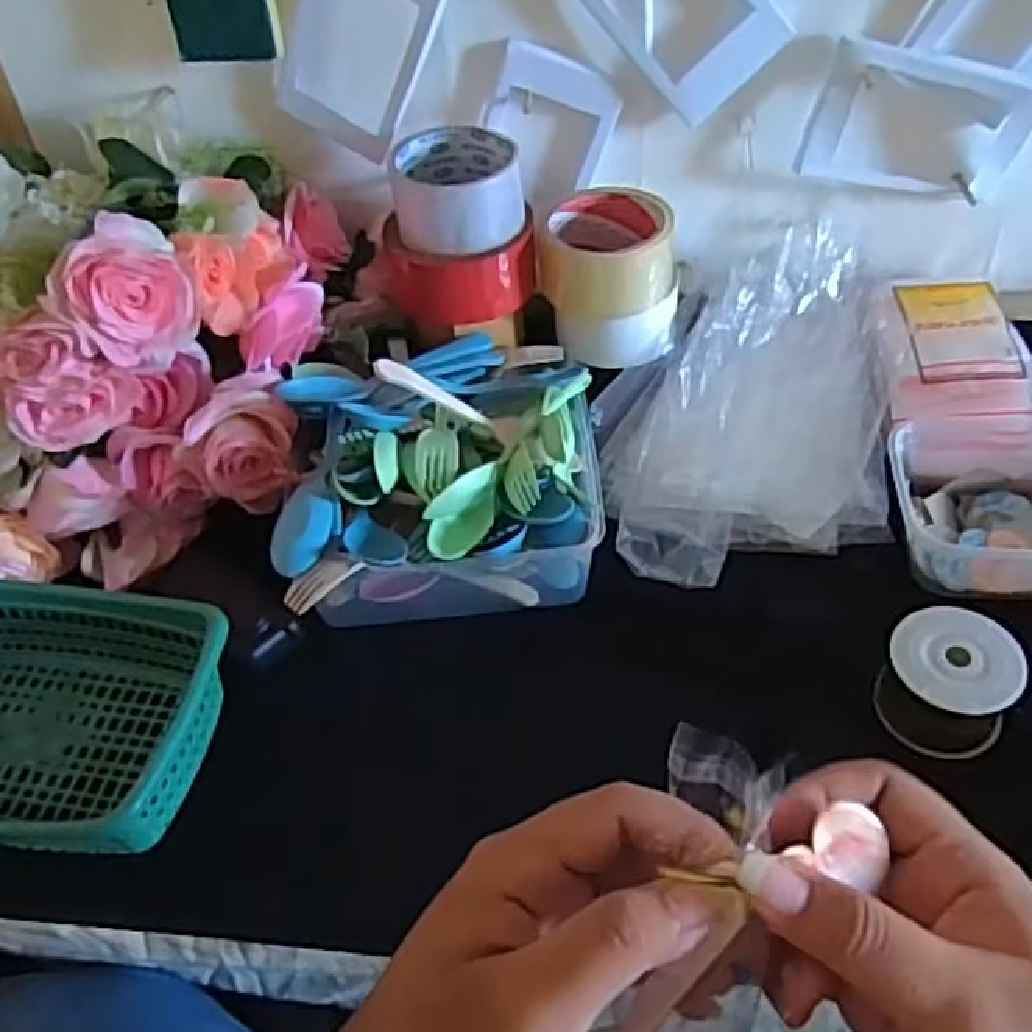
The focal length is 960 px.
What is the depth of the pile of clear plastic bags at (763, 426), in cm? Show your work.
Edges: (787, 224), (787, 552)
Real size ≈ 22.6 cm
Size in pixels = 552 − 224 = 328 px
Depth = focal length × real size ÷ size in pixels = 960 × 22.6 ÷ 328 = 66.1 cm
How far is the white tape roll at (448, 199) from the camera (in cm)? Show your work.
Edges: (391, 191), (523, 191)
Real size ≈ 9.0 cm
Size in pixels = 523 − 391 = 132 px
Depth = focal length × real size ÷ size in pixels = 960 × 9.0 ÷ 132 = 65.5 cm
